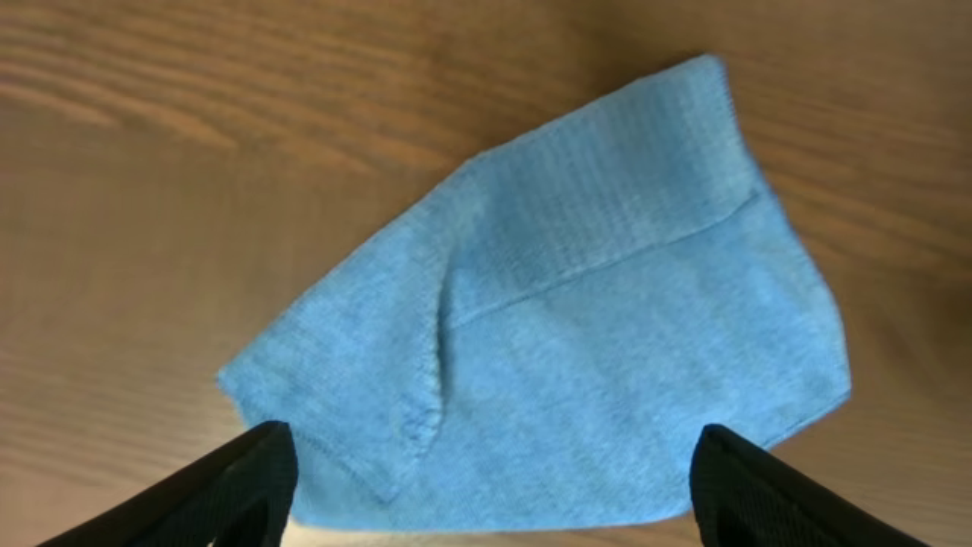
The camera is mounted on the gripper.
hmm, the cloth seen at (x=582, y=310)... left of my hand or right? Reply in plain English. -> Horizontally, the cloth is offset from the gripper to the right.
remaining end effector advance to the cloth? A rough figure will do. Reply in plain English. -> Looking down the gripper's axis, the fingertips are behind the cloth by 16 centimetres.
